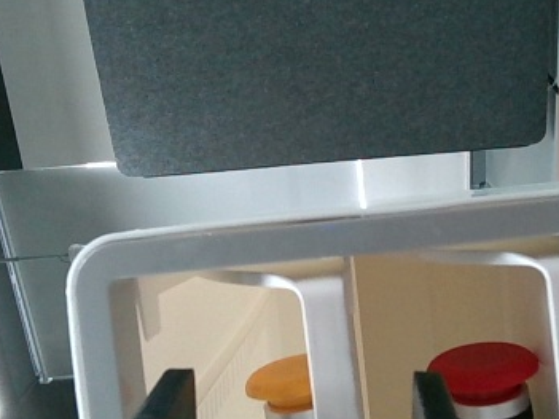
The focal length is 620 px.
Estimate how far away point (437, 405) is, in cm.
13.9
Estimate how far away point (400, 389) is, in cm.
23.0
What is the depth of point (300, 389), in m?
0.216
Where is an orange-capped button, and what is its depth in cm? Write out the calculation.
Position in the image: (284, 395)
Endpoints: (273, 362), (284, 415)
Span in pixels = sqrt((284 - 273)**2 + (415 - 362)**2) = 54 px
Physical span ~ 1.9 cm
Depth = focal length * physical span / span in pixels = 620 * 1.9 / 54 = 21.8 cm
